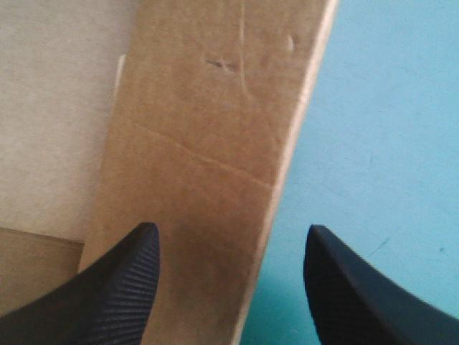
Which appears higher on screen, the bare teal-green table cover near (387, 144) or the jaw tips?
In the picture, the bare teal-green table cover near (387, 144) appears higher than the jaw tips.
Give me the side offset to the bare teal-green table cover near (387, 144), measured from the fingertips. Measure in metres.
From here, 0.094 m to the right.
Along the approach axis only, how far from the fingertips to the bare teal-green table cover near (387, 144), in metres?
Estimated 0.100 m.
